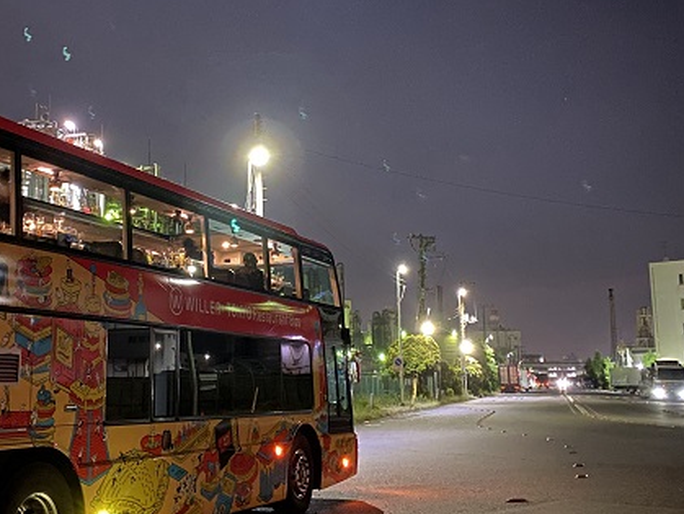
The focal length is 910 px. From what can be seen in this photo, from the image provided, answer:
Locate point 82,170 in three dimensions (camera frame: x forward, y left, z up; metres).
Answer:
(8.55, 2.51, 0.83)

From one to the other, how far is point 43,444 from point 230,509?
358 centimetres

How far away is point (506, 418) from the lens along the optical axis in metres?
36.9

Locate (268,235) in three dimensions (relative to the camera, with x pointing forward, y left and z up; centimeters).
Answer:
(1241, 101, 29)

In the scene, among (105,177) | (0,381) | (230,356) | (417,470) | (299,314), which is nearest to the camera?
(0,381)

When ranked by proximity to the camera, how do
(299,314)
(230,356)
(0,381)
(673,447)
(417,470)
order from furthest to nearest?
(673,447), (417,470), (299,314), (230,356), (0,381)

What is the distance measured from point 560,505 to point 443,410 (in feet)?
116

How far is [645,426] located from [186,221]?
80.3ft

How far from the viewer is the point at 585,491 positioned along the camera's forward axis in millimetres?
14069

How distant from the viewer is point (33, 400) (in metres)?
7.39

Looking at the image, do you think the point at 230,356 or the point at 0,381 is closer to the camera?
the point at 0,381

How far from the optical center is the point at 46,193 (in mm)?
7987

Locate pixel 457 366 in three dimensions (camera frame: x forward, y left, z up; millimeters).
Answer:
(73745, -8975, -8544)

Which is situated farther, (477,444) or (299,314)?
(477,444)

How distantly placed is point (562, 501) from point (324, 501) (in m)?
3.39

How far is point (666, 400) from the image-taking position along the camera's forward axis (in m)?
62.1

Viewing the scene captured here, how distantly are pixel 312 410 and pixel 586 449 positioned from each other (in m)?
10.9

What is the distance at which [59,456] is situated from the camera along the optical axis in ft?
25.3

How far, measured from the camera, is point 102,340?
8.32m

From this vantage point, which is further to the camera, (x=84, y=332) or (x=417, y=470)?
(x=417, y=470)

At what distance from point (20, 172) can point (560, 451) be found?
1639cm

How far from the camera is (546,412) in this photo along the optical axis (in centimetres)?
4281

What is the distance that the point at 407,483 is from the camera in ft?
49.9
